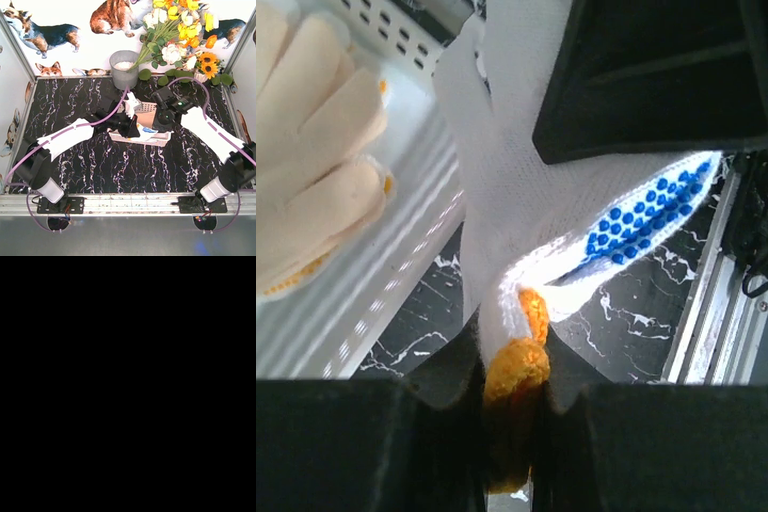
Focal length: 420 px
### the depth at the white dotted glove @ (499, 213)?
6.1 inches

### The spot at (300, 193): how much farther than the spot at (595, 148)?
4.3 inches

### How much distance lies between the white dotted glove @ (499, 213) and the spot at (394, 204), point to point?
6.2 inches

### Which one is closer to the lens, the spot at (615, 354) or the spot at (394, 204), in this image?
the spot at (394, 204)

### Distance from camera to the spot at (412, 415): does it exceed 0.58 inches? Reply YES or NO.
YES

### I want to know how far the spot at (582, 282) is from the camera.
5.2 inches

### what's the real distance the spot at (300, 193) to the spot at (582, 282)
7.4 inches

